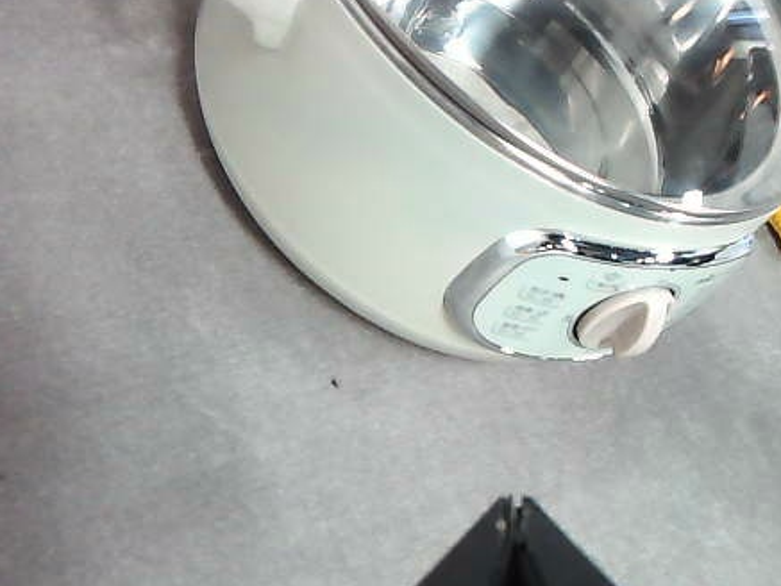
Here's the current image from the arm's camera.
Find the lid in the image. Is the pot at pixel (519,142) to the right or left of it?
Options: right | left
left
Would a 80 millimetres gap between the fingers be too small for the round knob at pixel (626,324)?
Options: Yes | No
No
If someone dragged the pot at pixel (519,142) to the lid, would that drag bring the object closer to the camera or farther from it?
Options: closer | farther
farther
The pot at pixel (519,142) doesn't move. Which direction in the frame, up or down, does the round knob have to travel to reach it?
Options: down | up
up
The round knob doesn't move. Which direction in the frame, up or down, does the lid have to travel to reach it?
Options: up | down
down
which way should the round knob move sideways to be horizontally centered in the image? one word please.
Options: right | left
left
